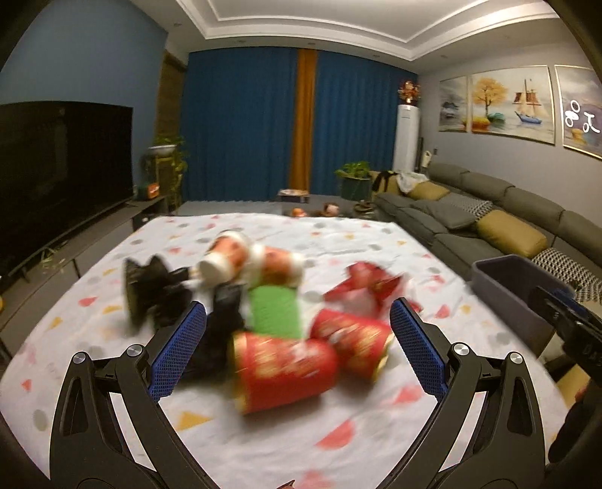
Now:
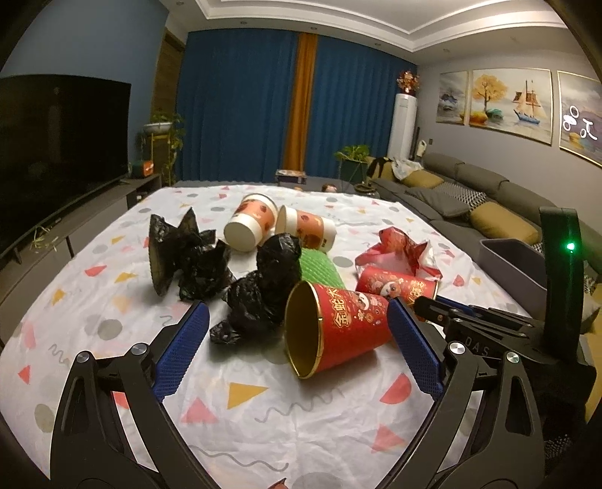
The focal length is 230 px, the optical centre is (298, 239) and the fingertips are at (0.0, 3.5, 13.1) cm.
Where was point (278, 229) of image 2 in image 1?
[248, 266]
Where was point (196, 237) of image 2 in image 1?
[167, 277]
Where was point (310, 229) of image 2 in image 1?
[275, 267]
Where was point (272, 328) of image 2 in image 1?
[221, 366]
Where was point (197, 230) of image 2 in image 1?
[167, 270]
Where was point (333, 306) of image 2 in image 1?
[260, 357]
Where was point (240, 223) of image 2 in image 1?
[211, 261]
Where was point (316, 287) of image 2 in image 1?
[248, 338]
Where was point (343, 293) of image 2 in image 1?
[278, 343]
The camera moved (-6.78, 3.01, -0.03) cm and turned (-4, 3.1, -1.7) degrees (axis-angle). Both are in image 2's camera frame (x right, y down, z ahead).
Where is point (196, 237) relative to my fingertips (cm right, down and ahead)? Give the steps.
Match in image 1: (167, 277)
Lens distortion: too large to triangulate
Estimated depth ≈ 27.1 cm
Right of the camera ≈ -12.9 cm
Down from the camera ≈ -0.3 cm
From the fingertips = (right, down, depth) - fingertips = (-12.9, -0.3, 27.1) - (0.0, 3.5, 13.1) = (-12.9, -3.8, 14.0) cm
If I closed now, would that point be between the fingertips? no
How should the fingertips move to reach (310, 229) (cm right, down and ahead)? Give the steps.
Match in image 1: (275, 267)
Lens distortion: small
With the camera's turn undone = (275, 267) rotated by (4, -3.1, 1.7) degrees = (262, 250)
Parallax in x = 262 - 310 = -48 px
Pixels from centre = 262 - 298 = -36 px
Depth = (focal length * move right - pixels from centre * move ahead) / parallax = (230 * (-6.78) - (-36) * (-0.03)) / (-48) = (-1559.4 - 1.08) / (-48) = -1560.48 / (-48) = 32.5 cm
Right of the camera = (x - centre x) * depth / focal length = (310 - 298) * 32.5 / 230 = 1.7 cm
Down from the camera = (y - centre y) * depth / focal length = (229 - 239) * 32.5 / 230 = -1.4 cm
From the fingertips = (right, down, depth) - fingertips = (1.7, -1.4, 32.5) - (0.0, 3.5, 13.1) = (1.7, -4.9, 19.4) cm
If I closed now, would that point be between the fingertips? no
